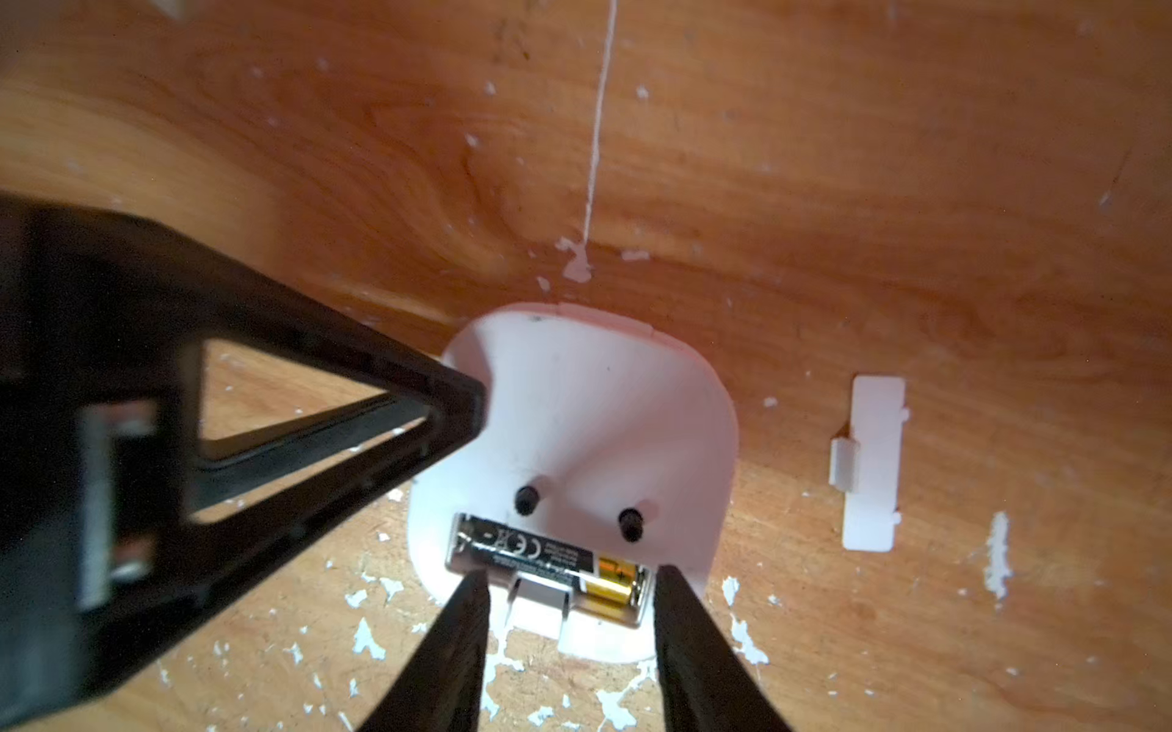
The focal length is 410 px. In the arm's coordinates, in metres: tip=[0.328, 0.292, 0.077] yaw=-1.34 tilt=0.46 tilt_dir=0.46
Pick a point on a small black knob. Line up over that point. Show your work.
Small black knob: at (629, 520)
Where the gripper would land: (584, 548)
Gap right in the picture ≈ 0.012 m
Gap up in the picture ≈ 0.008 m
Picture right, in the arm's axes = (cos(yaw), sin(yaw)) = (cos(-1.34), sin(-1.34)) = (0.229, -0.973)
Picture up, in the arm's axes = (-sin(yaw), cos(yaw)) = (0.973, 0.229)
Move = gap right × picture right + gap up × picture up = 0.012 × (0.229, -0.973) + 0.008 × (0.973, 0.229) = (0.011, -0.010) m
New position = tip + move = (0.328, 0.292) + (0.011, -0.010) = (0.339, 0.282) m
Length of the move = √(0.011² + (-0.010)²) = 0.015 m
Lined up before the move (within 0.02 m)? 0.015 < 0.02, so yes
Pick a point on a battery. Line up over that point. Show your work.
Battery: at (604, 583)
Where the gripper would land: (584, 548)
Gap right in the picture ≈ 0.006 m
Gap up in the picture ≈ -0.010 m
Picture right, in the arm's axes = (cos(yaw), sin(yaw)) = (cos(-1.34), sin(-1.34)) = (0.229, -0.973)
Picture up, in the arm's axes = (-sin(yaw), cos(yaw)) = (0.973, 0.229)
Move = gap right × picture right + gap up × picture up = 0.006 × (0.229, -0.973) + (-0.010) × (0.973, 0.229) = (-0.008, -0.008) m
New position = tip + move = (0.328, 0.292) + (-0.008, -0.008) = (0.320, 0.284) m
Length of the move = √((-0.008)² + (-0.008)²) = 0.011 m
Lined up before the move (within 0.02 m)? 0.011 < 0.02, so yes
